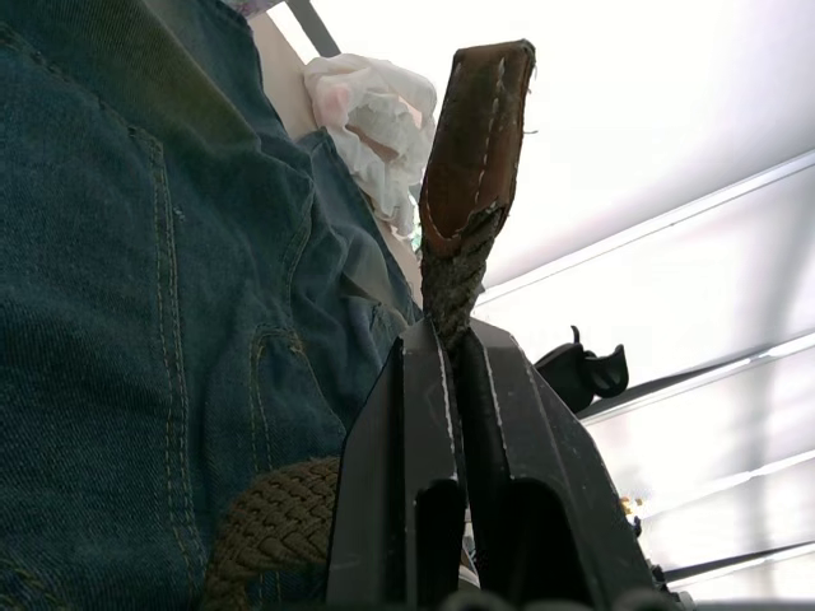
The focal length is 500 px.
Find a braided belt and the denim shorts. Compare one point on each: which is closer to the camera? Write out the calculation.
Braided belt: pixel (460, 266), depth ≈ 8.4 cm
Denim shorts: pixel (115, 253), depth ≈ 17.2 cm
Comparison: 8.4 < 17.2
Answer: braided belt
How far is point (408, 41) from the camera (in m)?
0.782
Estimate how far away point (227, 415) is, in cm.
18.6
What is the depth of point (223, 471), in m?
0.172
